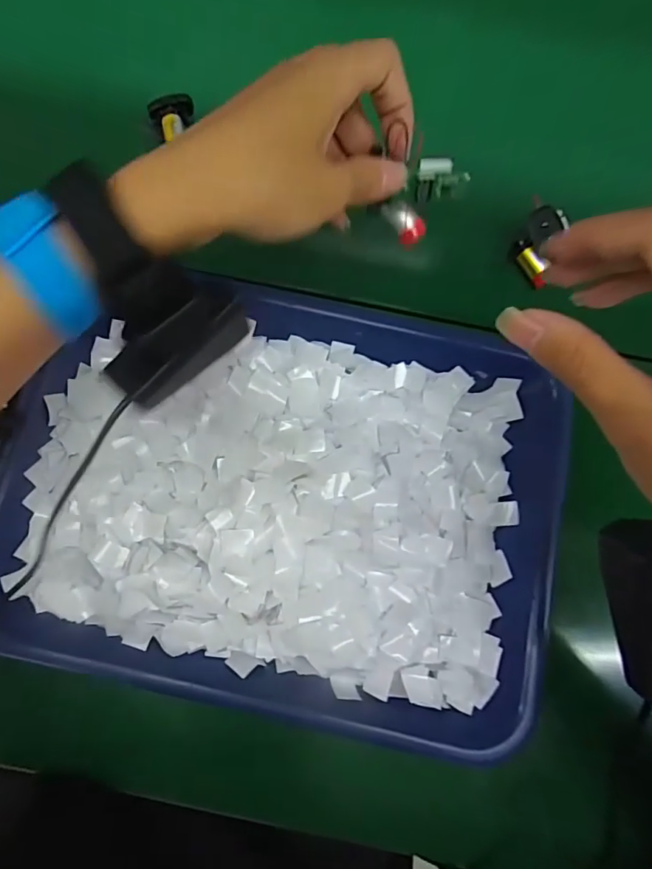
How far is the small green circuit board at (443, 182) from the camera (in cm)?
25.6
